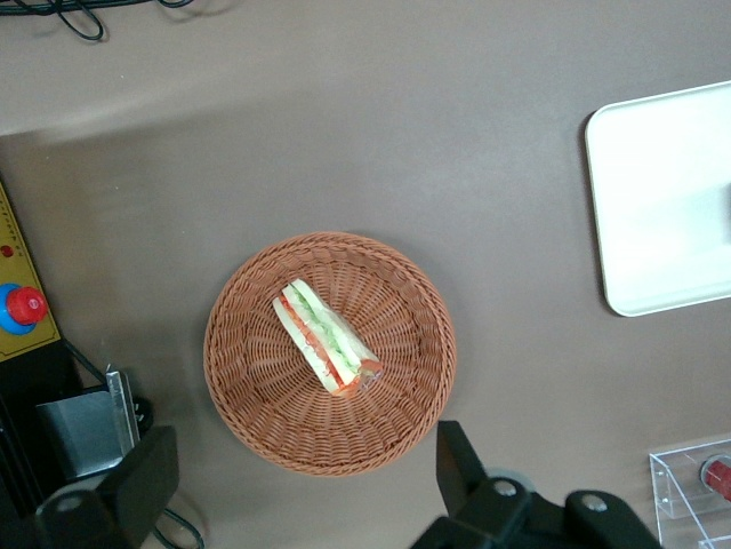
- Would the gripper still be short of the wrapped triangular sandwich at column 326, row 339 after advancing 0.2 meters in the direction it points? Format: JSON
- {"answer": true}
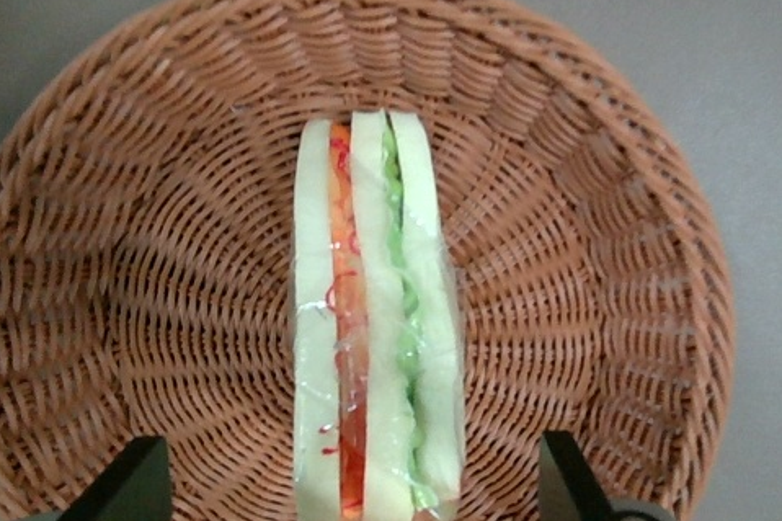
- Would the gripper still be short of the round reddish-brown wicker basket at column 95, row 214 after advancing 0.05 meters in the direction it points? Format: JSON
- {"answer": true}
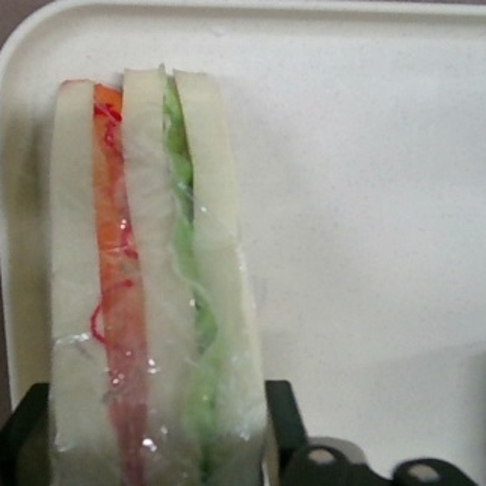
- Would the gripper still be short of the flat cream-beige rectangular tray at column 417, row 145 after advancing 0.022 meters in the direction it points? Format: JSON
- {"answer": true}
